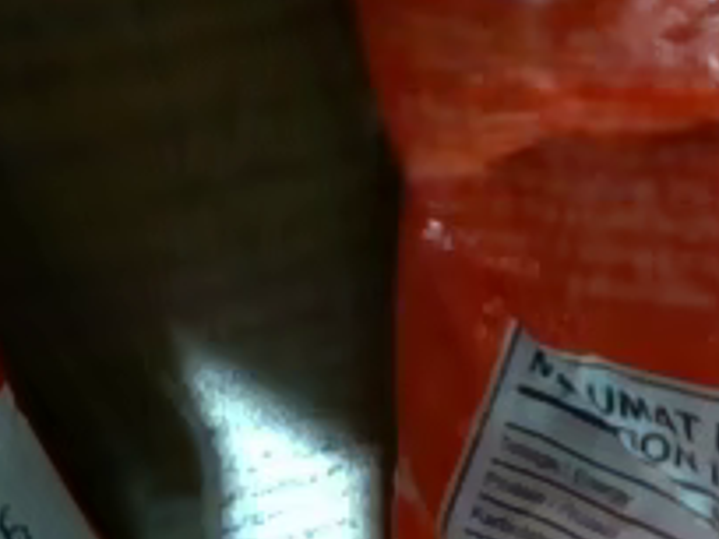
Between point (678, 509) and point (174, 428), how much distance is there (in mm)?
42

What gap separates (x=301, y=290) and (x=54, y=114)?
0.080 ft

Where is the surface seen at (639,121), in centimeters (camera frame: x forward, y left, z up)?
(8.3, -2.0, 1.1)

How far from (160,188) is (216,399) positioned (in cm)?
2.0

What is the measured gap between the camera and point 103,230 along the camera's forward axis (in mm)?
88

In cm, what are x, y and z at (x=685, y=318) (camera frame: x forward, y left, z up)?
(8.7, -2.5, -0.4)

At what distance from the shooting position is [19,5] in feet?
0.260

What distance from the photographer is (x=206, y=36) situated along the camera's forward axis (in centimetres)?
8.3

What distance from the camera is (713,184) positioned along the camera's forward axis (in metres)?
0.084

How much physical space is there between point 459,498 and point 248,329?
23mm

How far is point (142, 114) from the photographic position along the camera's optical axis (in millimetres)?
85

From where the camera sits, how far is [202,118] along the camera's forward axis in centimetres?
8.6

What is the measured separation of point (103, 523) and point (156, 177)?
3.2 centimetres

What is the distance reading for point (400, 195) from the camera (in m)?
0.093

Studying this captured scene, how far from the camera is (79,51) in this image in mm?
81

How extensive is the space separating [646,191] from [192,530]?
0.049m

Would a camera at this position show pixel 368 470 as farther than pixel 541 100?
Yes

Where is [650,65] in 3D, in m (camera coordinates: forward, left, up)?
(0.081, -0.021, 0.015)

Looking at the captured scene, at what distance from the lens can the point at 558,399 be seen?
92 mm
